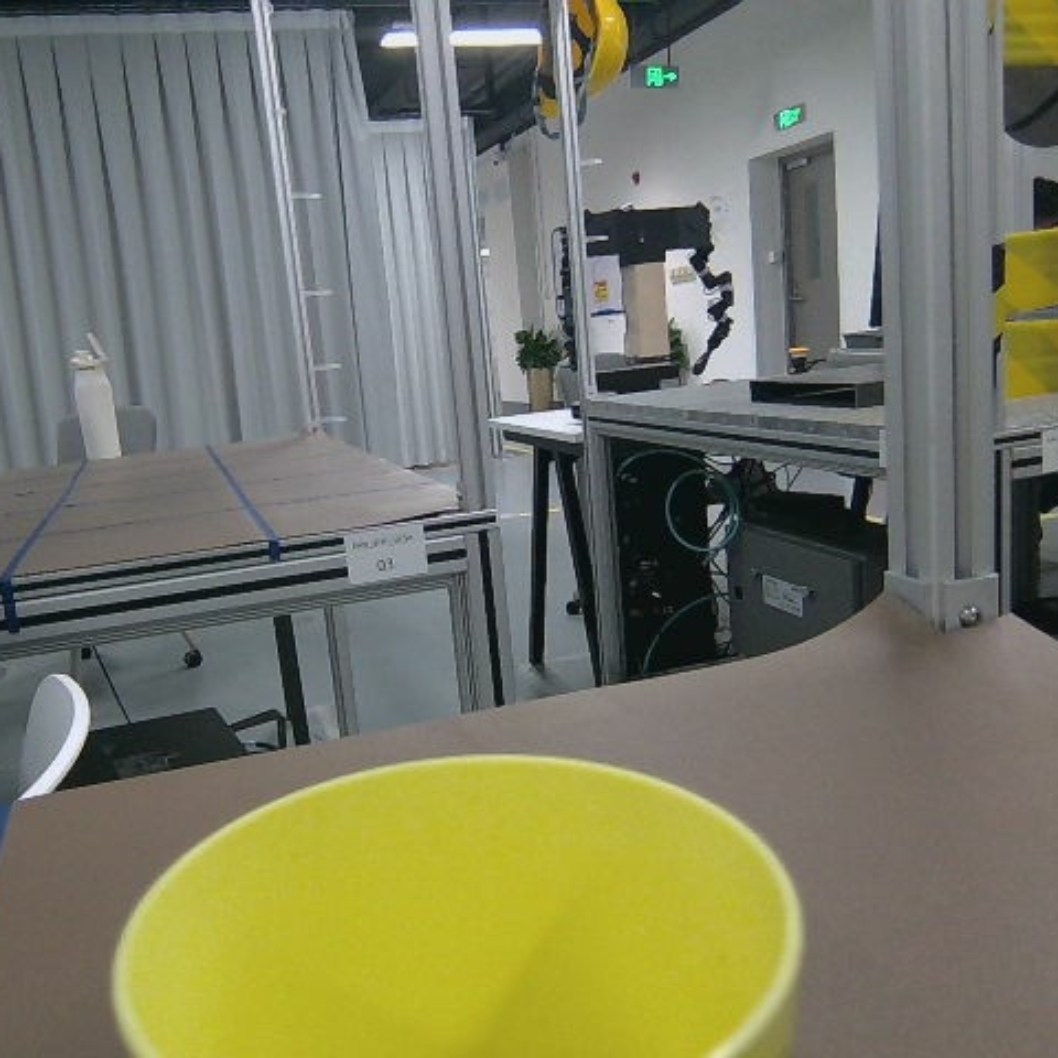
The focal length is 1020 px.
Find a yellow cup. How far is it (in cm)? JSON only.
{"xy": [459, 904], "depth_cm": 16.1}
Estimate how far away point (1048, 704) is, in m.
0.362
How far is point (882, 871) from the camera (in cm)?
27.4
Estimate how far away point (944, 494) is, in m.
0.418
